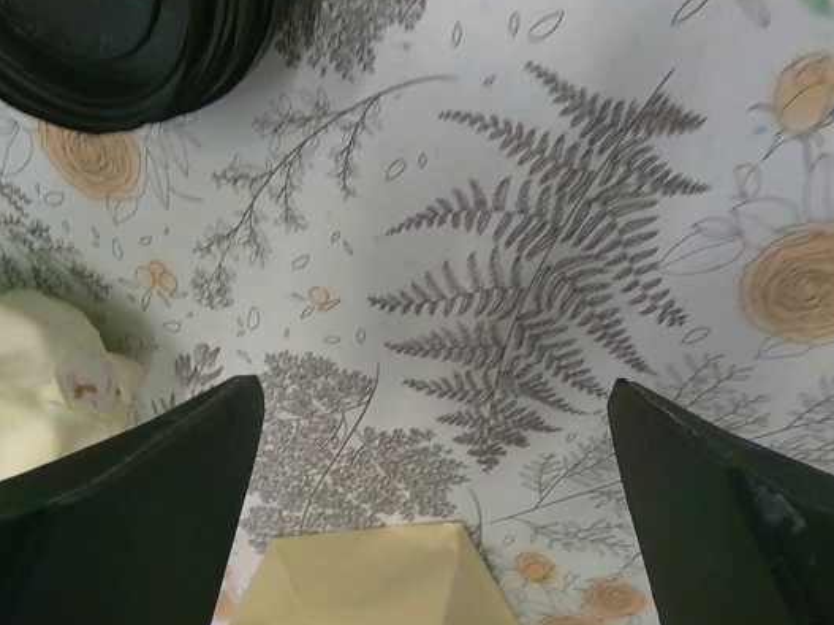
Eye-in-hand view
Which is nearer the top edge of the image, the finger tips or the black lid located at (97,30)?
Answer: the black lid located at (97,30)
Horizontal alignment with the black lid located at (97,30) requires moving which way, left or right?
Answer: left
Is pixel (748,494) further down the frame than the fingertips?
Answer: yes
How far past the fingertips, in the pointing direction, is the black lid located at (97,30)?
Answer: 6.5 centimetres
